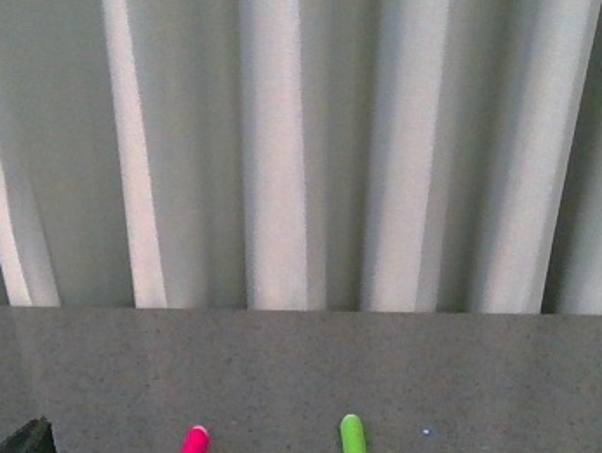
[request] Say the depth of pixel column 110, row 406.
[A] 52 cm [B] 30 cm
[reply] [A]
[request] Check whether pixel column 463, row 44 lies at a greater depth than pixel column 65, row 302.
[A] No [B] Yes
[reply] [A]
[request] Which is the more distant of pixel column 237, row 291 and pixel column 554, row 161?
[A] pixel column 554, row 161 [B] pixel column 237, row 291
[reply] [B]
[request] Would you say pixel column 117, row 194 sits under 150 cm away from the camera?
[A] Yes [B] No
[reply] [A]
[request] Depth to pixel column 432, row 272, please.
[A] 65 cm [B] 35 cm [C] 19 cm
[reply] [A]
